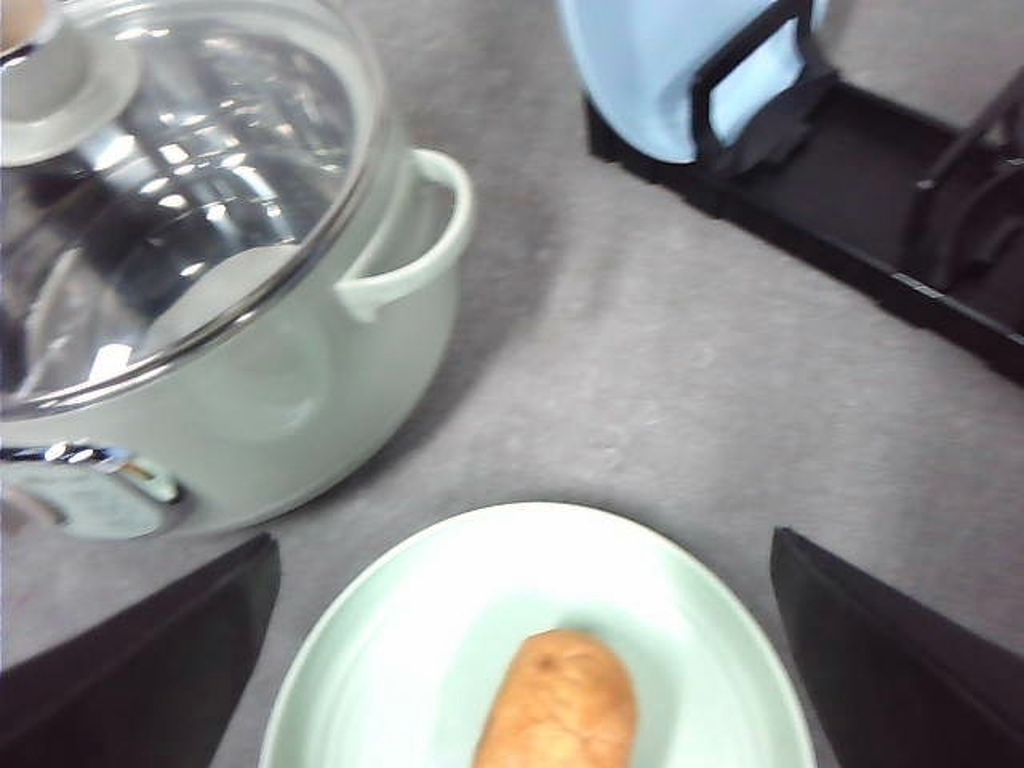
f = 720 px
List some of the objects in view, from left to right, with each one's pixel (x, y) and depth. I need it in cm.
glass pot lid: [170, 167], 39.9 cm
light green plate: [405, 668], 30.4 cm
brown bread roll: [564, 700], 24.5 cm
light blue plate: [637, 61], 38.2 cm
black dish rack: [922, 215], 31.9 cm

